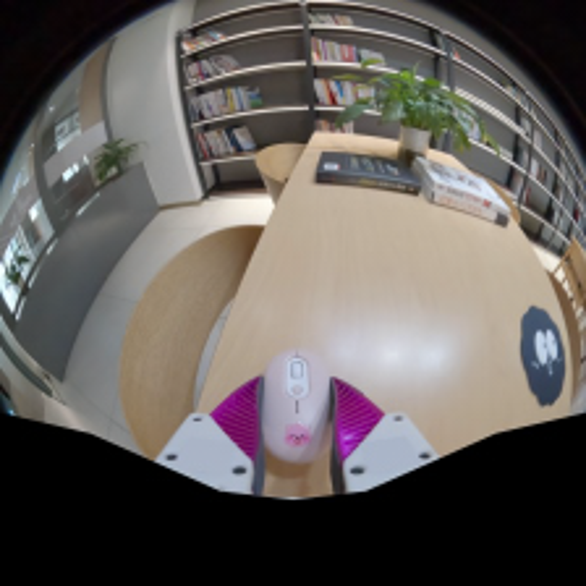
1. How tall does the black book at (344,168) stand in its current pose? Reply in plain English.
Its top is 3.1 cm up.
